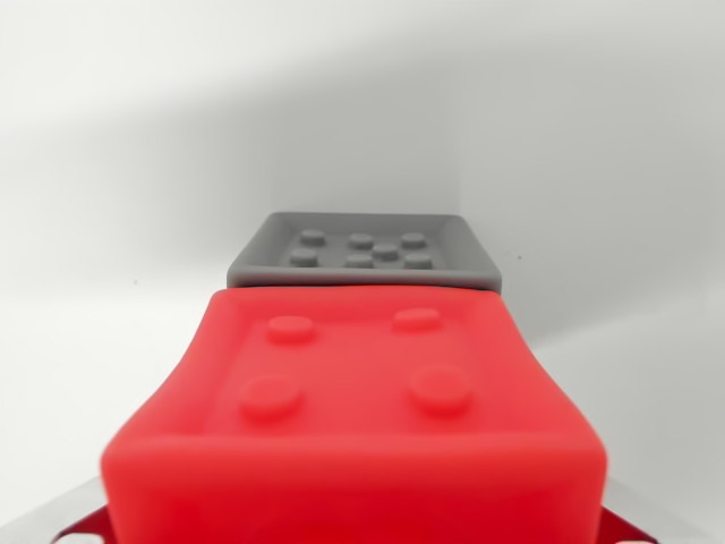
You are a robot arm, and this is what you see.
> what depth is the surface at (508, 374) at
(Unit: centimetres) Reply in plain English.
It's roughly 8.0 cm from the lens.
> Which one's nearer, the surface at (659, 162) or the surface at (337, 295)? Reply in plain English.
The surface at (337, 295) is in front.
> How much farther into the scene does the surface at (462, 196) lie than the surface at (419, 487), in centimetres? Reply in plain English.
Around 9.3 cm, I think.
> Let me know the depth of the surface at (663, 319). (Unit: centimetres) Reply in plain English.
Roughly 16.8 cm from the viewpoint.
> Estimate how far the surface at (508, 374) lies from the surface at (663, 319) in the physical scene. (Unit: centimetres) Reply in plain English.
It comes to 11.0 cm.
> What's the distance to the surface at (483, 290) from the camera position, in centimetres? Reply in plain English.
Around 10.7 cm.
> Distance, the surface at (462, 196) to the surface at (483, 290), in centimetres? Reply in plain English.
Around 5.7 cm.
